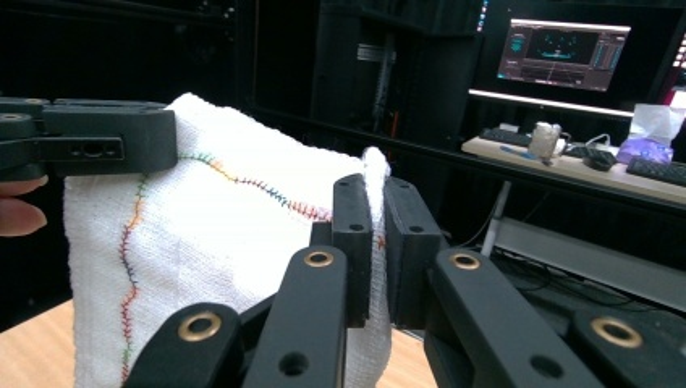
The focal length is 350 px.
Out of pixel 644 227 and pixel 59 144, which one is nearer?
pixel 59 144

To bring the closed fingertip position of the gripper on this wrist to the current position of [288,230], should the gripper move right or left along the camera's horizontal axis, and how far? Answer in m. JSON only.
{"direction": "left", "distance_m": 0.027}

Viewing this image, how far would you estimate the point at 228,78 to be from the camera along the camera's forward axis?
4.479 ft

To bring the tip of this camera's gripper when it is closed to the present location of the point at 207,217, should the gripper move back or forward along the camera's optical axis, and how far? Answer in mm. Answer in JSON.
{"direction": "forward", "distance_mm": 23}

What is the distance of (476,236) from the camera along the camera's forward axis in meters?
1.92

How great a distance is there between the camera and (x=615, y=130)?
1.28 meters

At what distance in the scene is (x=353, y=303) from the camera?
3.11 inches

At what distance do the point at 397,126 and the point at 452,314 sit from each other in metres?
2.00

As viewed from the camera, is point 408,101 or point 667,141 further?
point 408,101

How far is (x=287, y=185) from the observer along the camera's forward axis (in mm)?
128

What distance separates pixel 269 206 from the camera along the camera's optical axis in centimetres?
12.4

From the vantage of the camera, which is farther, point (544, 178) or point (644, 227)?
point (644, 227)

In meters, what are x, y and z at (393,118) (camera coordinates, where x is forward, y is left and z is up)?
(1.994, -0.292, 0.424)

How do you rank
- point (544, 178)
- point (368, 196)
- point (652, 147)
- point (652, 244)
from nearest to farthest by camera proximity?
point (368, 196) → point (544, 178) → point (652, 147) → point (652, 244)

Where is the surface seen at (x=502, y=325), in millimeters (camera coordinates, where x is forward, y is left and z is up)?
(53, -24, -20)

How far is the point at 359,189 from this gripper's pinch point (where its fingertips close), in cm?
1.6

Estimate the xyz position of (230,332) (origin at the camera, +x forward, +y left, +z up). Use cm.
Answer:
(5.3, 1.7, -2.1)

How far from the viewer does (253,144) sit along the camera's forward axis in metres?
0.15

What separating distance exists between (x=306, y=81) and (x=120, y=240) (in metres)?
1.32

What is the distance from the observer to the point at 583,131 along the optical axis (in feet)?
4.37

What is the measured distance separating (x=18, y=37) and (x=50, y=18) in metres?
0.09

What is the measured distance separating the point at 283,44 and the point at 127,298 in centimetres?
137.6

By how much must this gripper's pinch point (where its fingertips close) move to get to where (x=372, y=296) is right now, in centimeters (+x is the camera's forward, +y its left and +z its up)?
(-2.5, 0.1, -1.9)

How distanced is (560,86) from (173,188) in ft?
4.99

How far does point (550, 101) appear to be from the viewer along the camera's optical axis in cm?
133.6

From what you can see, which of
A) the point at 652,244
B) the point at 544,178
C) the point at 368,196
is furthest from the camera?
the point at 652,244

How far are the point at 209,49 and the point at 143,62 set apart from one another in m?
0.24
